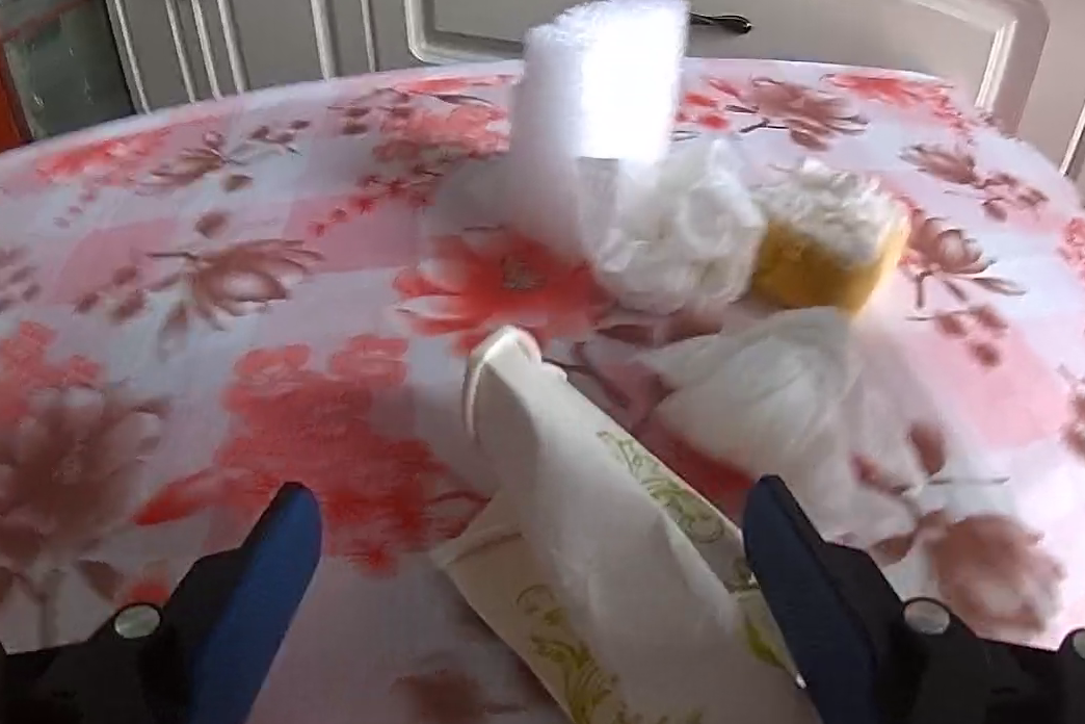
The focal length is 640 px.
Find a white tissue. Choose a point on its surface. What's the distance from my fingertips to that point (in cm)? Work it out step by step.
Where the fingertips would meet: at (531, 492), depth: about 13.1 cm
White tissue: at (596, 93), depth: about 18.9 cm
Ahead = object depth - fingertip depth = 18.9 - 13.1 = 5.8 cm
Right of the fingertips: about 2.0 cm
Down from the fingertips: about -10.7 cm
Distance = sqrt(ahead^2 + right^2 + down^2) = sqrt(5.8^2 + 2.0^2 + (-10.7)^2) = 12.3 cm
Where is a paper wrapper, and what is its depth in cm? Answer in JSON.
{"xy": [601, 567], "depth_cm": 10.5}
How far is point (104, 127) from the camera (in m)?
0.348
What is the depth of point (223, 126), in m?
0.328
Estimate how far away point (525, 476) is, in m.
0.115
